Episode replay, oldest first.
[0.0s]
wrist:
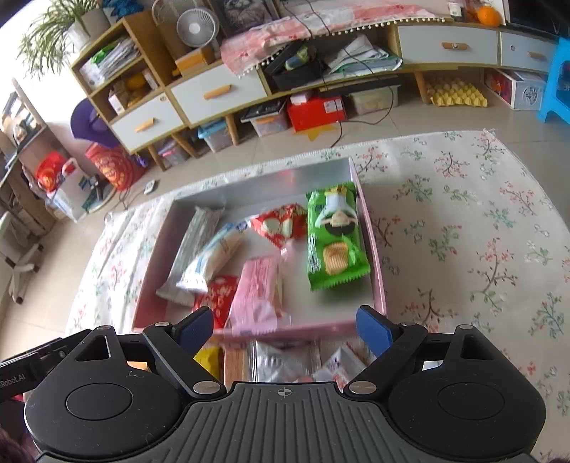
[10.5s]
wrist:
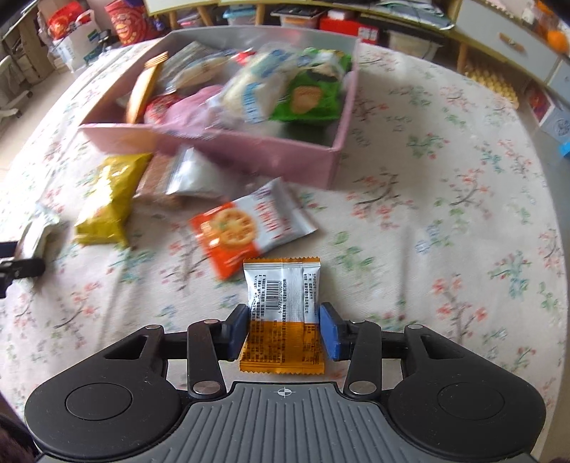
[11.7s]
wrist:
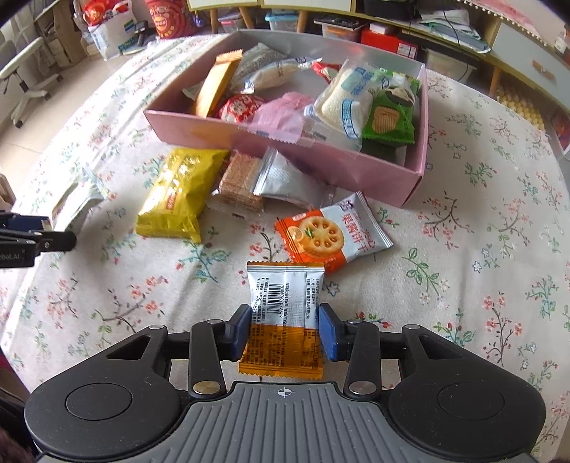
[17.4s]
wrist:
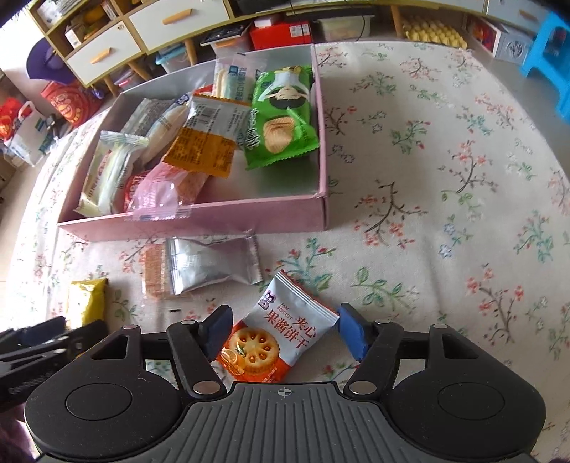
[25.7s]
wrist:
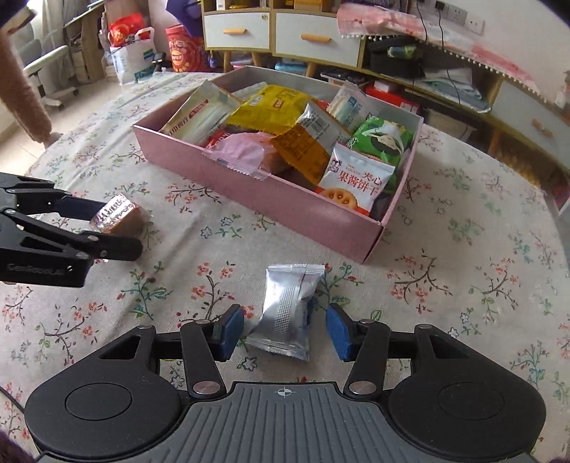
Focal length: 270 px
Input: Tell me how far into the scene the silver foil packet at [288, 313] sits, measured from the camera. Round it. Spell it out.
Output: Fifteen centimetres.
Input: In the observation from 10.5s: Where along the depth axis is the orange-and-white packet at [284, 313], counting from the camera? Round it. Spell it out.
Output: Fourteen centimetres.
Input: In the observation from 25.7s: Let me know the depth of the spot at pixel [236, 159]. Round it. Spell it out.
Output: Eighteen centimetres.
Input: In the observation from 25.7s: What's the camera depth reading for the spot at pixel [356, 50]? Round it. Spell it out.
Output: Seventy-eight centimetres.
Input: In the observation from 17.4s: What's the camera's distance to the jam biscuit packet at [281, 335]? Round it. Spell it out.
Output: Thirteen centimetres.
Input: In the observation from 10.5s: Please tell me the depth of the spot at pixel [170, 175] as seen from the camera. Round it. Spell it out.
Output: Eighteen centimetres.
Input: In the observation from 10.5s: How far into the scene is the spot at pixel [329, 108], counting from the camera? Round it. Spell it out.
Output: Nineteen centimetres.
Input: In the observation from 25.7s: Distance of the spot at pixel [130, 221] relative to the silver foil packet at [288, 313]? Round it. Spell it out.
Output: Fourteen centimetres.
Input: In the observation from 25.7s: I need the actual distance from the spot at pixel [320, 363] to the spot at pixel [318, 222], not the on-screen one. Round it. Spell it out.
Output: Nine centimetres.
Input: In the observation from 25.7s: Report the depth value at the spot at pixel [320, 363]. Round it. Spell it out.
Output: Fifteen centimetres.
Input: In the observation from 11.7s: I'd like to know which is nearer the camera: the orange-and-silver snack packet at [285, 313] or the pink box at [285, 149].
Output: The orange-and-silver snack packet.
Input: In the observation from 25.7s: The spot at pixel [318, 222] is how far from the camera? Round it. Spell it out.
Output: Eighteen centimetres.
